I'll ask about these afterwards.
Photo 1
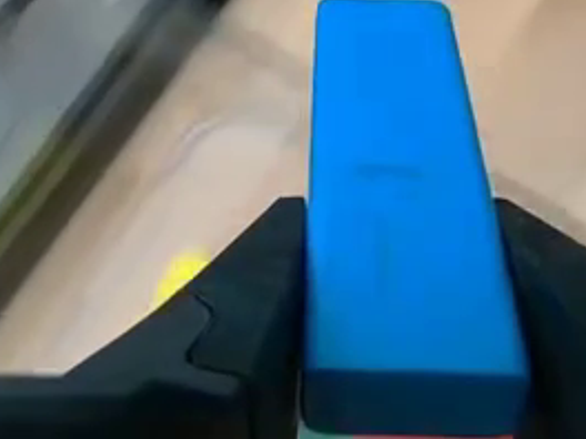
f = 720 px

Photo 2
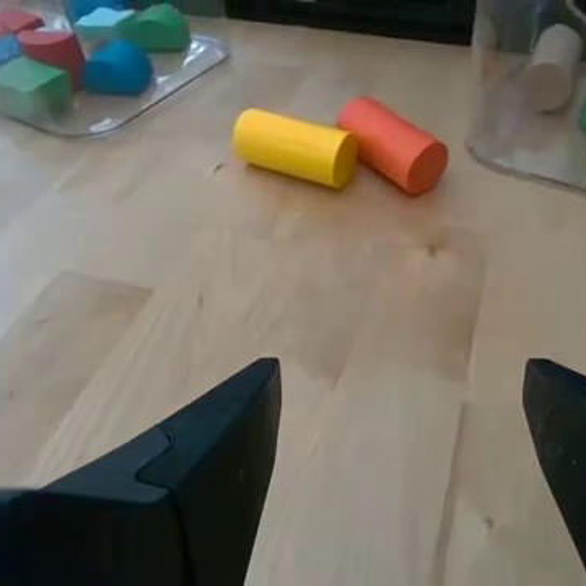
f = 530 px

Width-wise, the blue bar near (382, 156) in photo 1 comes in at 2.4 centimetres.
